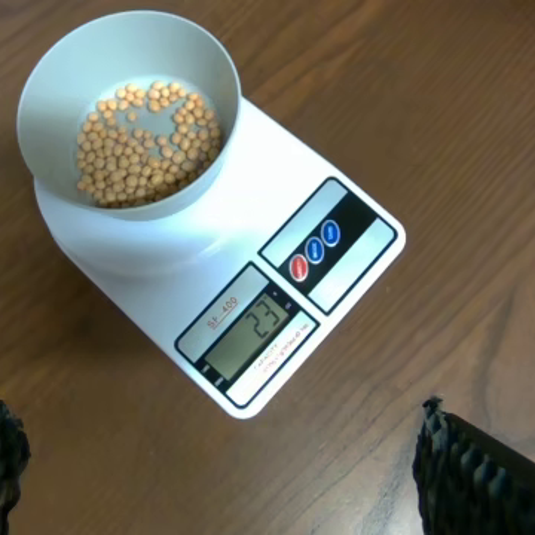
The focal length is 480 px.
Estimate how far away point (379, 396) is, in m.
0.28
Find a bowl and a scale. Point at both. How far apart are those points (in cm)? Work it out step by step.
Bowl: pixel (135, 46), depth ≈ 28.0 cm
Scale: pixel (238, 275), depth ≈ 28.7 cm
Gap across the image ≈ 14.6 cm
Depth gap = 28.7 − 28.0 = 0.7 cm
Distance = √(gap across the image² + depth gap²) = √(14.6² + 0.7²) = 14.6 cm
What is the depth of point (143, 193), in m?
0.28
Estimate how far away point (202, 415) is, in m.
0.29
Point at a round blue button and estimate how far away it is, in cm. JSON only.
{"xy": [330, 228], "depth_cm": 29.1}
